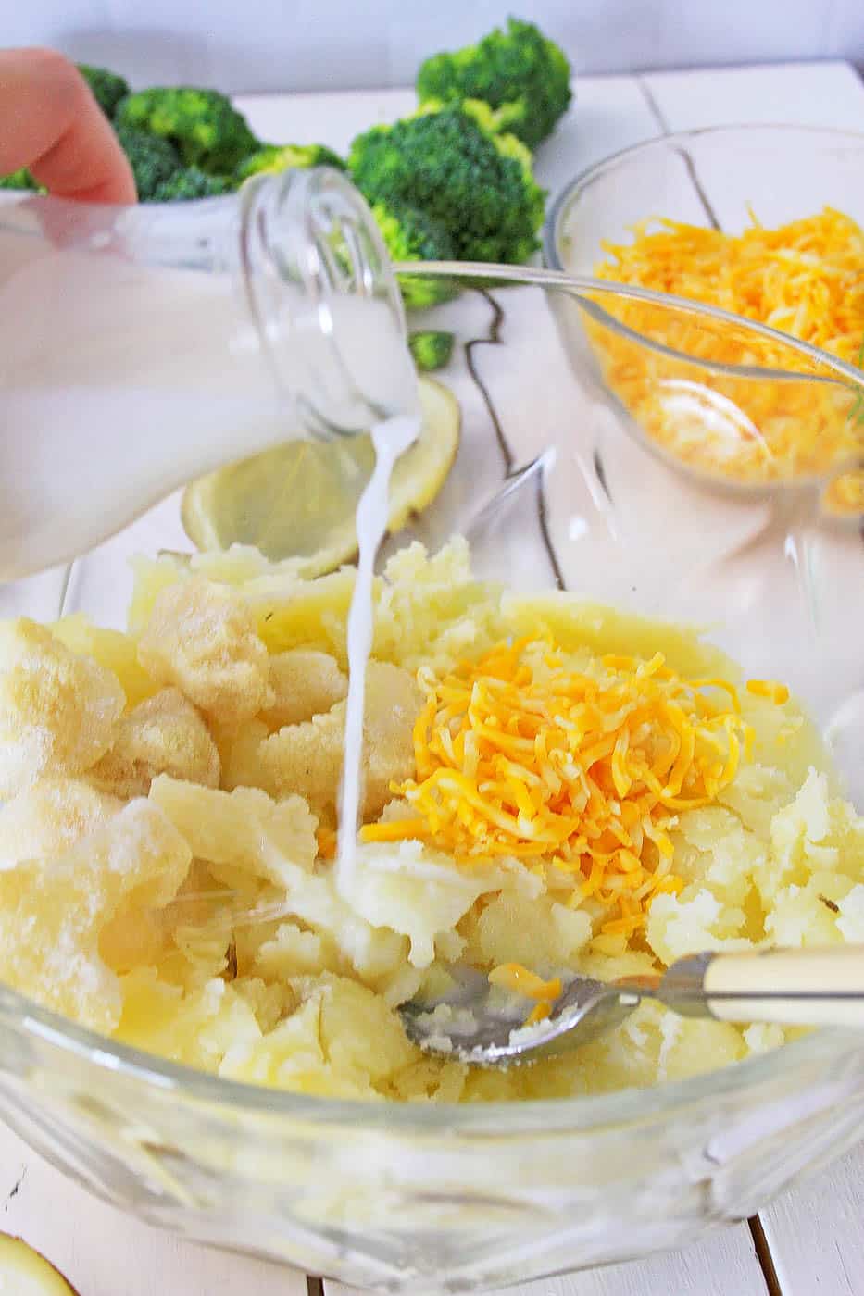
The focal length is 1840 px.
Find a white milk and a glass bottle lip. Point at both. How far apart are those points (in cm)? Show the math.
White milk: at (359, 629), depth ≈ 39.9 cm
Glass bottle lip: at (320, 297), depth ≈ 34.3 cm
Offset in the image plane ≈ 6.1 cm
Depth offset = 39.9 - 34.3 = 5.6 cm
Distance = sqrt(offset in the image plane^2 + depth offset^2) = sqrt(6.1^2 + 5.6^2) = 8.3 cm
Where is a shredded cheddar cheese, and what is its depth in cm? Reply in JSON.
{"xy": [567, 768], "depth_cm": 39.2}
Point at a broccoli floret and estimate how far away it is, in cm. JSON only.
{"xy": [455, 179], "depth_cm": 59.2}
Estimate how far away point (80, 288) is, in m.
0.354
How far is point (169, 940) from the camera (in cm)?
37.3
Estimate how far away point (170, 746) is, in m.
0.390
